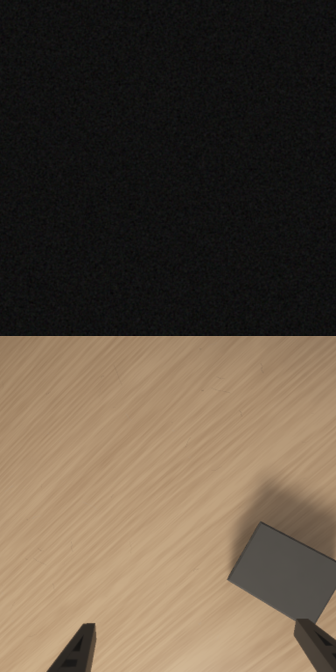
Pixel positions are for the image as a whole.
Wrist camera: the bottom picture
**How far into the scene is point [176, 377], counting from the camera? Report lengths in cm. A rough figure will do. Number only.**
30

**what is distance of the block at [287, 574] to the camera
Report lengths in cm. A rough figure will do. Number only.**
22

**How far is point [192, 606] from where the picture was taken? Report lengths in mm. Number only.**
272

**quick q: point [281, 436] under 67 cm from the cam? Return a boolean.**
True

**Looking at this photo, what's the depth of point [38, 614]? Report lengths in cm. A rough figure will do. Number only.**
30

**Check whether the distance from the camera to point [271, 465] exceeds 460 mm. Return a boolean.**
False

